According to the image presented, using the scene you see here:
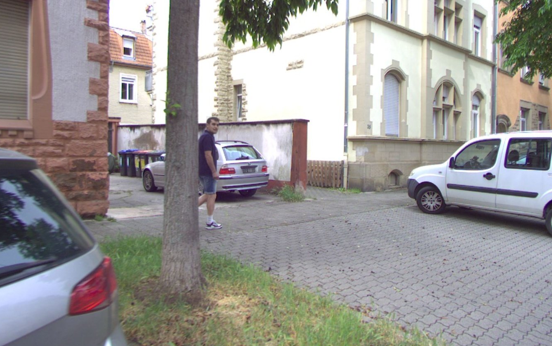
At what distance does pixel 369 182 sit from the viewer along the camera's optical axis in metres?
13.1

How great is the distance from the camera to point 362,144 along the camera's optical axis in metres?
13.0

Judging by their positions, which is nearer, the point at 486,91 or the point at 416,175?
the point at 416,175

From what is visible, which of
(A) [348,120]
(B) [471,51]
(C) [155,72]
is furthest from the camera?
(C) [155,72]

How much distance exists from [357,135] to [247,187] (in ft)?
15.5

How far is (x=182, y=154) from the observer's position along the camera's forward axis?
11.2 feet

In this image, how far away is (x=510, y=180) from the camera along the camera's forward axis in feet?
25.8

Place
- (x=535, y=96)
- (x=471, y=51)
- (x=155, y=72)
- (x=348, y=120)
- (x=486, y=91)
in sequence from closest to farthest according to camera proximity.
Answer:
(x=348, y=120), (x=471, y=51), (x=486, y=91), (x=155, y=72), (x=535, y=96)

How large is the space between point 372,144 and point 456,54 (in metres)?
6.69

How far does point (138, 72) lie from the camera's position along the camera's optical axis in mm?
33600

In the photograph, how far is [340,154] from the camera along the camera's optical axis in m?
13.7

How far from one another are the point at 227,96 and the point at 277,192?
819 centimetres

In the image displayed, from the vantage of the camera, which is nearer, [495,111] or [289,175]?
[289,175]

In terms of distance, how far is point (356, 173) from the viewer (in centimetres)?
1315

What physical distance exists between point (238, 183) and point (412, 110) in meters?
8.12

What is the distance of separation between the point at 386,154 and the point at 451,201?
197 inches

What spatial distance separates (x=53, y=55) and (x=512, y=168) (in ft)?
27.5

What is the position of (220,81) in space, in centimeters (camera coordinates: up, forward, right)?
(383, 1753, -243)

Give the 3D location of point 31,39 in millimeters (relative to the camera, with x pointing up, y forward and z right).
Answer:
(2106, 6383, -4031)

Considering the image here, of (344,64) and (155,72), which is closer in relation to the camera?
(344,64)

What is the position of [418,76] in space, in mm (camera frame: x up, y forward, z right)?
(3372, 15113, 5147)

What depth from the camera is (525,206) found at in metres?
7.76

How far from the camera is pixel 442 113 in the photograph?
53.1 ft
